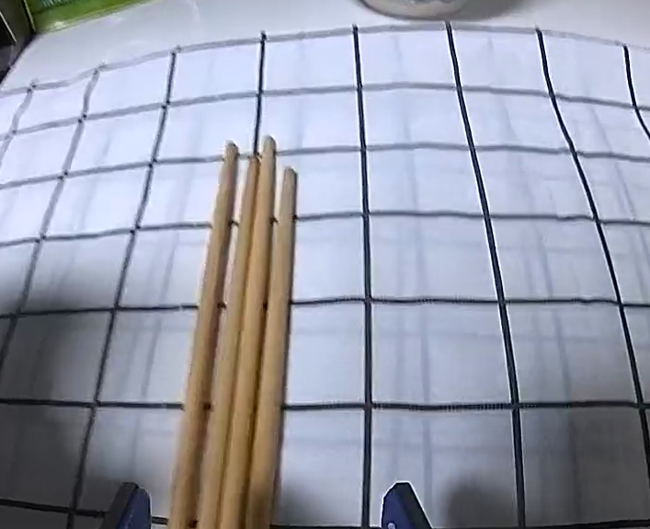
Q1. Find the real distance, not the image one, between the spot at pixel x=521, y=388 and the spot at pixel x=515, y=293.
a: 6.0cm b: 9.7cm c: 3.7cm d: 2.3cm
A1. c

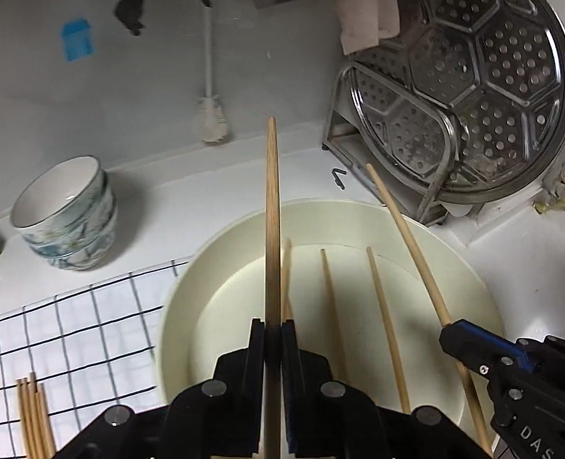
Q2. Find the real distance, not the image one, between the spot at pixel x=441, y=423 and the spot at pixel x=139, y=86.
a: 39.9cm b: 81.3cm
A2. a

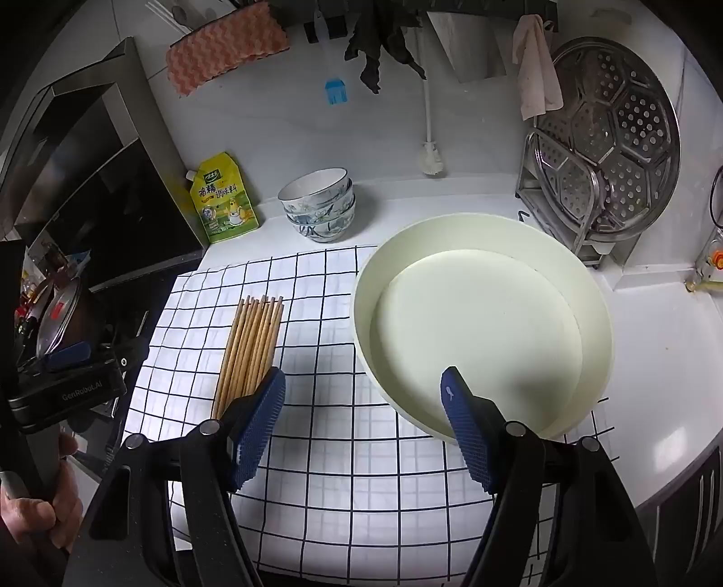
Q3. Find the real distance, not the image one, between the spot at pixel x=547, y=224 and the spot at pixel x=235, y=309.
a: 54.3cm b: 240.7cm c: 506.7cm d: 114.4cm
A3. a

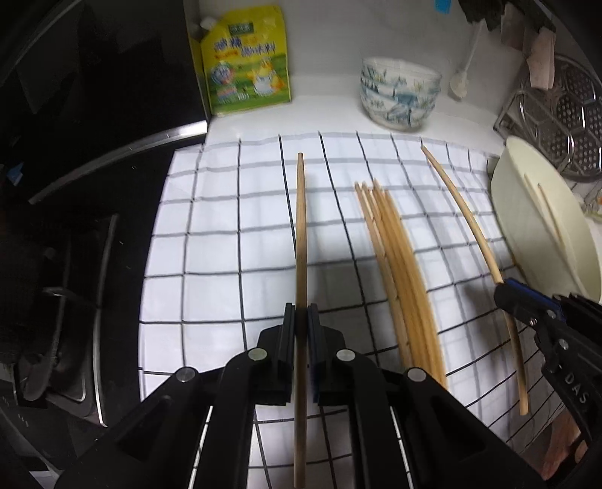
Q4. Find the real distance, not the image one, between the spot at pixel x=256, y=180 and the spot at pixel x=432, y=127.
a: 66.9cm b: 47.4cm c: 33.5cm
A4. c

